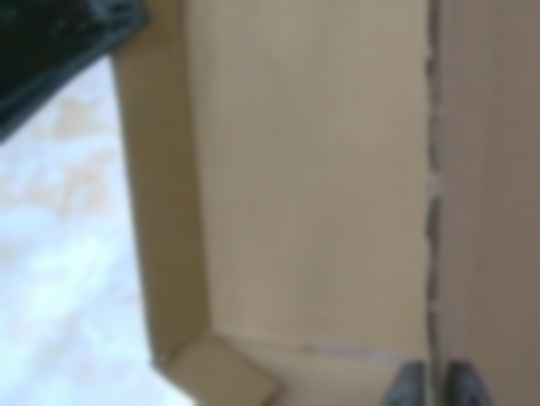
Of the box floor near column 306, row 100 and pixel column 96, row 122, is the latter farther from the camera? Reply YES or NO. YES
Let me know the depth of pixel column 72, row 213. 433 millimetres
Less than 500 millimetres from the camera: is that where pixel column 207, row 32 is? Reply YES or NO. YES
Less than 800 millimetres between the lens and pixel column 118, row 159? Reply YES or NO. YES
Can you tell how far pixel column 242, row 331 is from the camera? 309 millimetres
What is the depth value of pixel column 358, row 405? 289 millimetres
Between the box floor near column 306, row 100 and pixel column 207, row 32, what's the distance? 37 millimetres
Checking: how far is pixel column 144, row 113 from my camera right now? 272 millimetres
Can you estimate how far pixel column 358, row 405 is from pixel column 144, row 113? 125 millimetres
